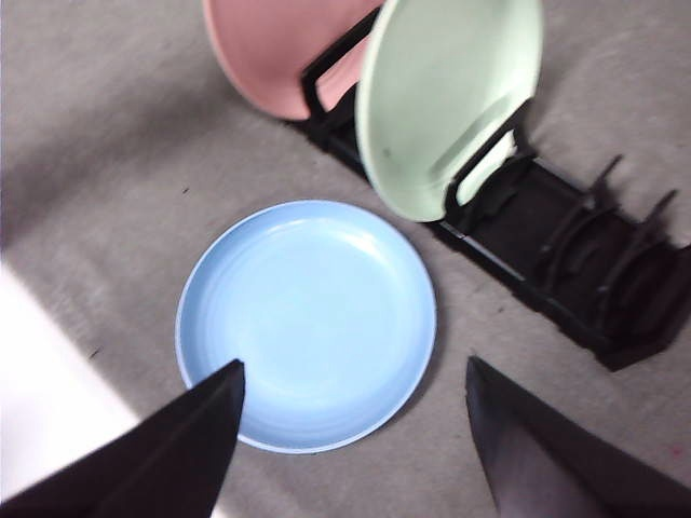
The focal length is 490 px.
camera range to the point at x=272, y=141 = 473 millimeters
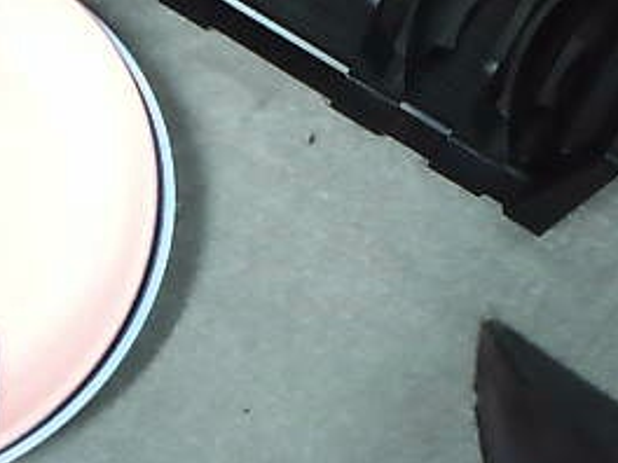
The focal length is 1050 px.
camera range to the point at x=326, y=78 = 410 millimeters
